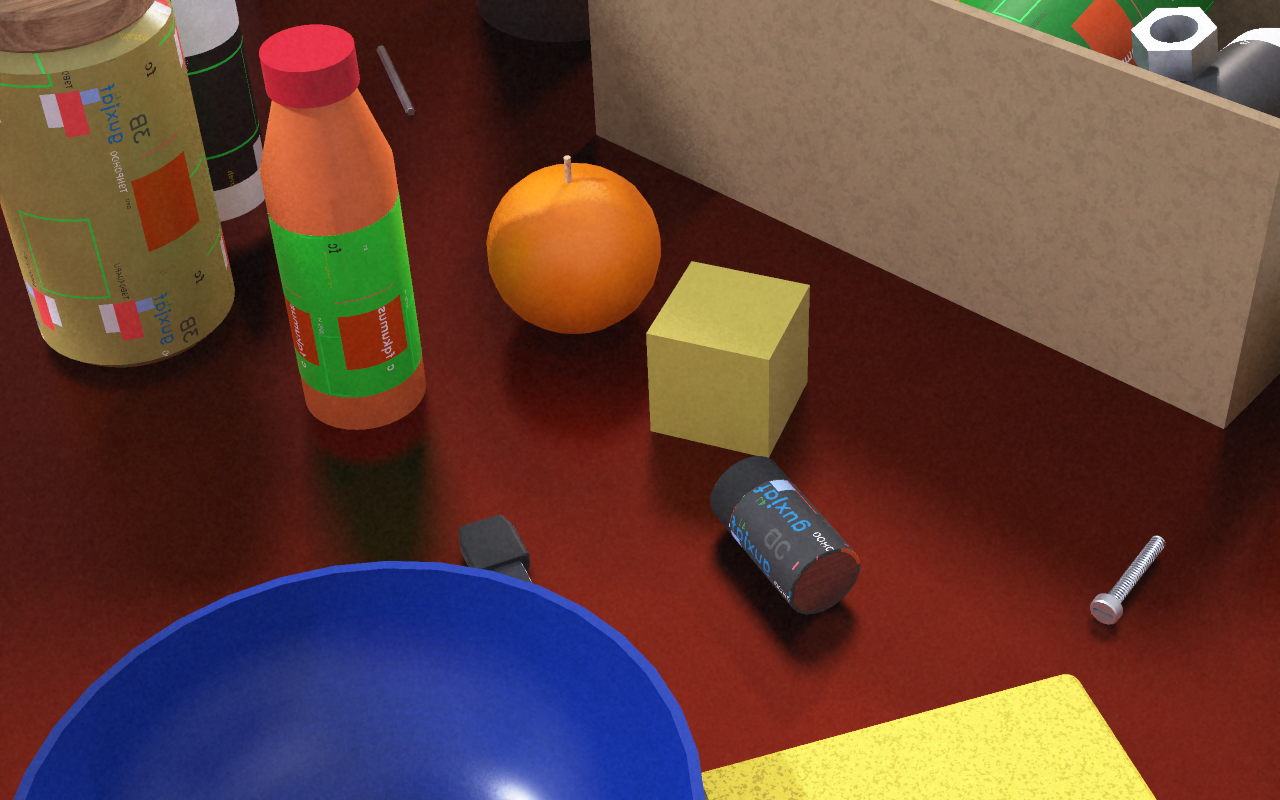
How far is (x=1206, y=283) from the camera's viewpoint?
0.620 metres

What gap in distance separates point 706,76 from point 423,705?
30.9 cm

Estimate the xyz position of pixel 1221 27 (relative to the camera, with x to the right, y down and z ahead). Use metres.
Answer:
(0.247, -0.158, 0.795)

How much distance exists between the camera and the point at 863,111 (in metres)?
0.690

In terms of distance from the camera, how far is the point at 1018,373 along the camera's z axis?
0.674 m

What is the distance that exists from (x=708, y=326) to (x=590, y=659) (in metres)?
0.156

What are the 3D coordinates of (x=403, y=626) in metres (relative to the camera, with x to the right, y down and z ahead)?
(-0.068, 0.065, 0.535)

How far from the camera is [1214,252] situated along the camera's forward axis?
61.2 centimetres

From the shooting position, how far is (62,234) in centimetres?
65.1

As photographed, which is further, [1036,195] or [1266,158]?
[1036,195]

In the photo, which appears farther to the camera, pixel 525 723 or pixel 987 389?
pixel 987 389

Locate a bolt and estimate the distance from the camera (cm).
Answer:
[1113,600], 57.5 cm

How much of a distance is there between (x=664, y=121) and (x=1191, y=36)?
0.213 meters

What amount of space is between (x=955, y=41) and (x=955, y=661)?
215 millimetres

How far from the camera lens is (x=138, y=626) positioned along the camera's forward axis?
59.5 centimetres

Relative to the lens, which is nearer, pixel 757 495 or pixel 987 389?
pixel 757 495

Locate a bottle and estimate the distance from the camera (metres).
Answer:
[338, 233], 0.610 metres

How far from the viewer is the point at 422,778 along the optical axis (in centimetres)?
53.4

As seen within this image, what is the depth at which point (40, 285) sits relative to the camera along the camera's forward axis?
0.674m
